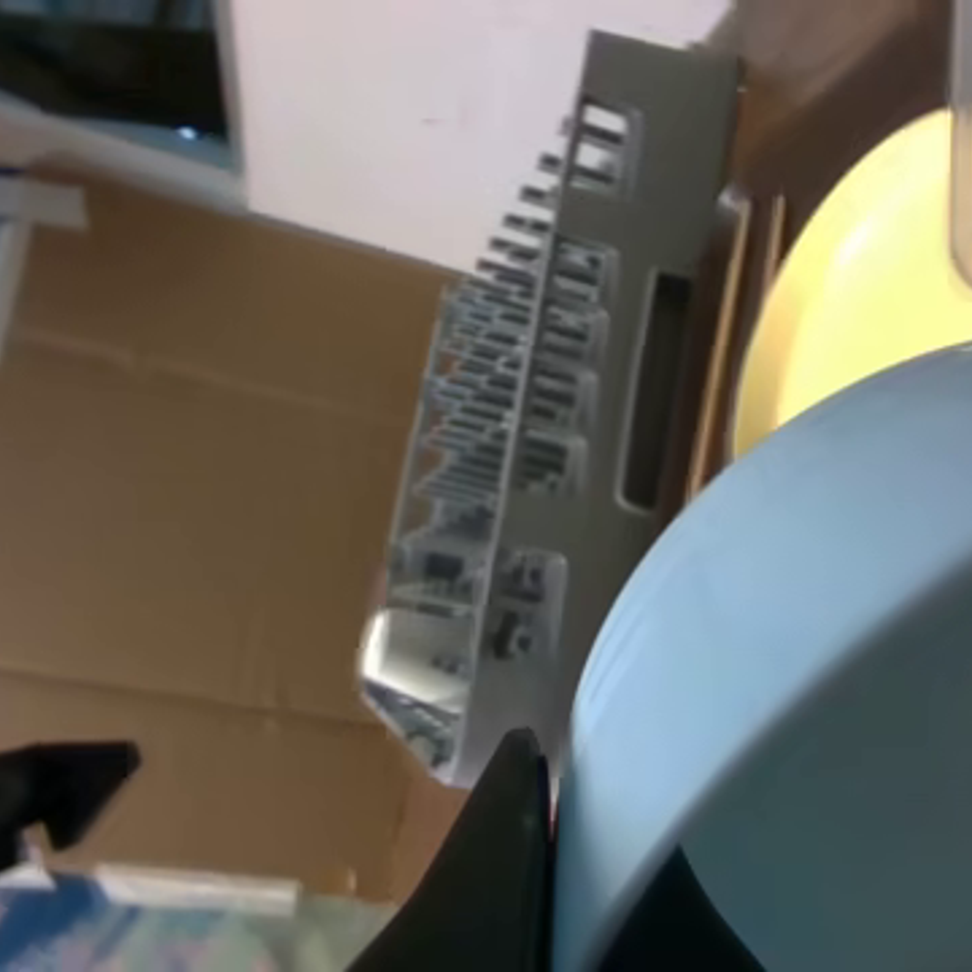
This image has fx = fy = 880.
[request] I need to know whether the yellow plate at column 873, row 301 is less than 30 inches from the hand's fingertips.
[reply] yes
